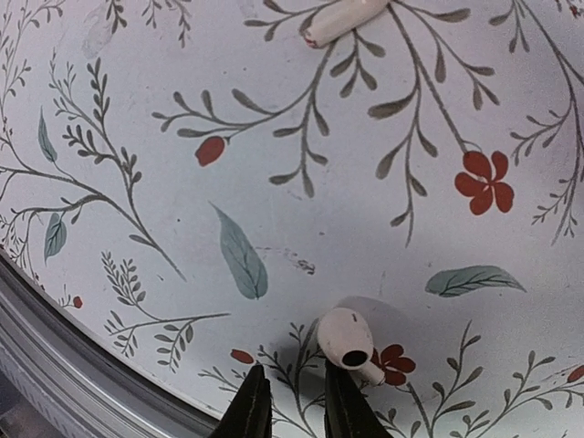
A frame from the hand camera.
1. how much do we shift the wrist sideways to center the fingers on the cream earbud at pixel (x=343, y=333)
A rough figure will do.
From here, 13 millimeters right.
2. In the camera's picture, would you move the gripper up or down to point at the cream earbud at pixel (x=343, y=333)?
The answer is up.
